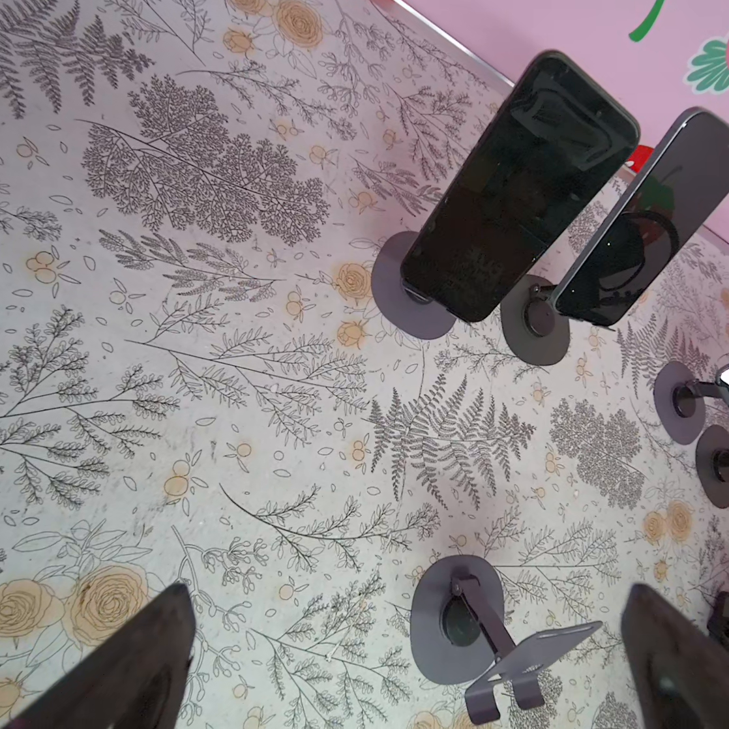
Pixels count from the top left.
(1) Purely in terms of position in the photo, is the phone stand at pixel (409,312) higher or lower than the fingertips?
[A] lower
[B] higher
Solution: B
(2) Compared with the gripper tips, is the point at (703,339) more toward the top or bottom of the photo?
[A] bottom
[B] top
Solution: B
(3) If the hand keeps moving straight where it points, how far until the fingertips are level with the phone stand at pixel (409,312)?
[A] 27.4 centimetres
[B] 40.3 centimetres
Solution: A
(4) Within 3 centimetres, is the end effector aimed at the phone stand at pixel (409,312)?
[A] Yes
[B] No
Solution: B
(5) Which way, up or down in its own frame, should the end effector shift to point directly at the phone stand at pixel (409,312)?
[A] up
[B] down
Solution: B
